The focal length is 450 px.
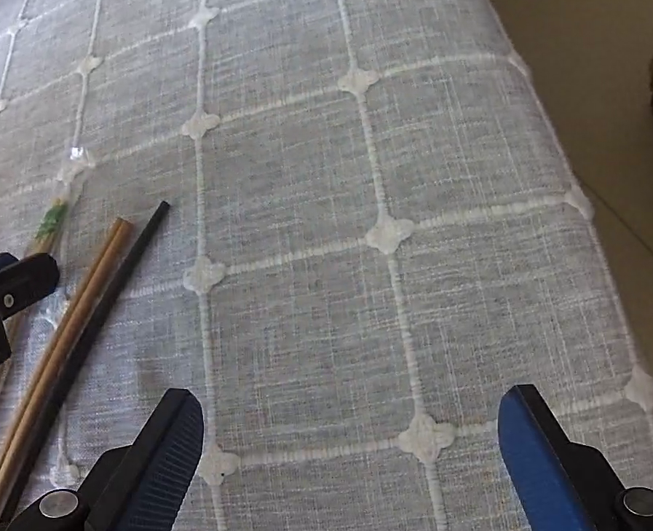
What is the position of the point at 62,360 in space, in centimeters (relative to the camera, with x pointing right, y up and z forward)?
(-11.2, -4.0, 20.5)

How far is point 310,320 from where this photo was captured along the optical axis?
18.7 centimetres

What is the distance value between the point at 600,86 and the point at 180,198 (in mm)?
503

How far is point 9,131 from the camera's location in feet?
0.88

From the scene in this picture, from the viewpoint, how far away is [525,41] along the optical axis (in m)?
0.56

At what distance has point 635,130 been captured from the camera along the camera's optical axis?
0.50 metres

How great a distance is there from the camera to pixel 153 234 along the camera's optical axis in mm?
217

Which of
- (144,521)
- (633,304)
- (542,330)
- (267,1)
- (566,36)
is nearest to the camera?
(144,521)

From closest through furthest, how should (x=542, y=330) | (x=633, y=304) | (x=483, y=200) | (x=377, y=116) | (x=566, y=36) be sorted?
(x=542, y=330), (x=483, y=200), (x=377, y=116), (x=633, y=304), (x=566, y=36)

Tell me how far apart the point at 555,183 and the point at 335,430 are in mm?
117

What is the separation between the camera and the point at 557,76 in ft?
1.75

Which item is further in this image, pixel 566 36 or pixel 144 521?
pixel 566 36

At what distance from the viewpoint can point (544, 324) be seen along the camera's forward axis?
0.542 feet

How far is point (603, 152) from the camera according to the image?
0.50 m

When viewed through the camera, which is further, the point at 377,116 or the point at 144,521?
the point at 377,116

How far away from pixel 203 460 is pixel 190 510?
0.02m

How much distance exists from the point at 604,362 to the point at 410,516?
0.259 ft

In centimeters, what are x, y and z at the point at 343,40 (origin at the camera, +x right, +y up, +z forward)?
(0.7, 10.1, 22.7)

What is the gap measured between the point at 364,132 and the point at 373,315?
7.4 centimetres

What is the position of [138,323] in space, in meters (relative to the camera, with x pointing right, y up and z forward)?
(-0.075, -0.023, 0.205)

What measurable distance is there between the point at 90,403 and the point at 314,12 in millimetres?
201

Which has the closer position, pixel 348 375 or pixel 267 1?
pixel 348 375

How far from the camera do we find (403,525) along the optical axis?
154mm
